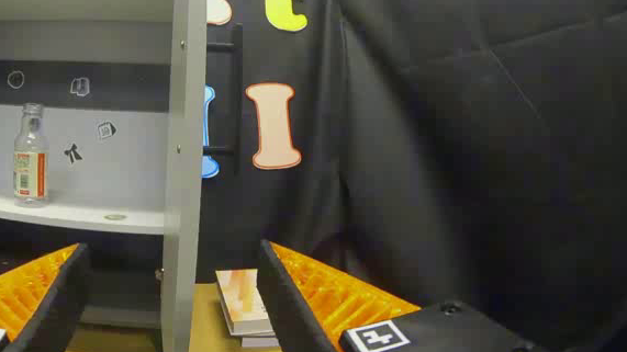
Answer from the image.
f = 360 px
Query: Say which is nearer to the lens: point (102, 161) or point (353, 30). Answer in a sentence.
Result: The nearer to the camera, of point (102, 161) and point (353, 30), is point (102, 161).
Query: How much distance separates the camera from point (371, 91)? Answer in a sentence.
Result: The picture puts point (371, 91) at a depth of 113.4 centimetres.
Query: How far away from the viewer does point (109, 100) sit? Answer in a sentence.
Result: Along the camera's viewing axis, point (109, 100) is 62.4 centimetres out.
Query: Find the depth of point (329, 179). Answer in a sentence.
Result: From the viewpoint of this photo, point (329, 179) is 123.4 centimetres away.
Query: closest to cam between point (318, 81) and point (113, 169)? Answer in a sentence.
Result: Between point (318, 81) and point (113, 169), the one that comes first in depth is point (113, 169).
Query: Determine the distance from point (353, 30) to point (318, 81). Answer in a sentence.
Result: As the crow flies, point (353, 30) to point (318, 81) is 25.7 centimetres.
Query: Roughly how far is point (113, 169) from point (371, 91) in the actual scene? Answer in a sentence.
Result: Point (113, 169) and point (371, 91) sit about 84.2 centimetres from each other.
